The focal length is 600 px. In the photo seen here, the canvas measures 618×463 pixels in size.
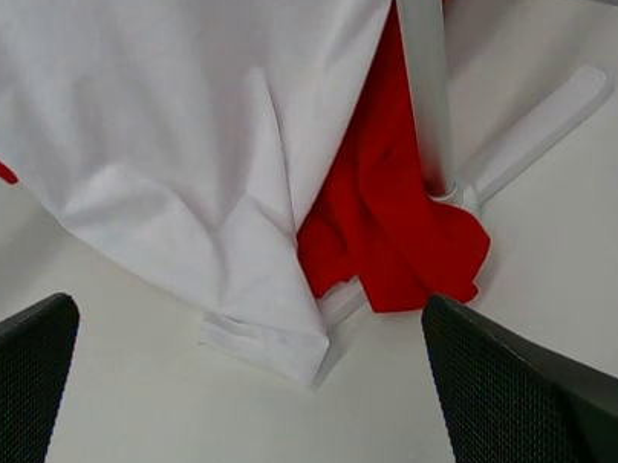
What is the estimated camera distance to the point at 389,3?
0.45 metres

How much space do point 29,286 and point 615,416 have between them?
58.8cm

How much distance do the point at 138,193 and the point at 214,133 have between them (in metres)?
0.08

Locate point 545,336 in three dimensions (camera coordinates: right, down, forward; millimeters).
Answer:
(171, 77, 450)

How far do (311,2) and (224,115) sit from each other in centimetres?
11.0

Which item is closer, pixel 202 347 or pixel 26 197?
pixel 202 347

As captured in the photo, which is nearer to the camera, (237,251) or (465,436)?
(465,436)

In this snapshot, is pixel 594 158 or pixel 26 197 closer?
pixel 594 158

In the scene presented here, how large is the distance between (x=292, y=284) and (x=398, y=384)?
10.8 cm

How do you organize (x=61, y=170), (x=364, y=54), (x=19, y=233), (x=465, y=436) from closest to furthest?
(x=465, y=436)
(x=61, y=170)
(x=364, y=54)
(x=19, y=233)

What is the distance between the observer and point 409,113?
0.52 metres

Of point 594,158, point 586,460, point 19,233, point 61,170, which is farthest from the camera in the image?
point 19,233

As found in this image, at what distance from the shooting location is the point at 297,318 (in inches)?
17.60

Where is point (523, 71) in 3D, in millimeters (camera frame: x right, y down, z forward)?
(201, -151, 580)

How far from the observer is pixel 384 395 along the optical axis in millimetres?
451

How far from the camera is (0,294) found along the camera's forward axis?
57.6cm

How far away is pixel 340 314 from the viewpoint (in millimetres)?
478

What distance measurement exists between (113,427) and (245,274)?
0.559 ft

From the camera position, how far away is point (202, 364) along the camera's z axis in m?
0.49

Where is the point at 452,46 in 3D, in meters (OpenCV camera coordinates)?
(0.143, -0.187, 0.617)

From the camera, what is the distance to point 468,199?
19.29 inches

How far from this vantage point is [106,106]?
1.395ft

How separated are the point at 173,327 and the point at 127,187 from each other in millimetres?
136
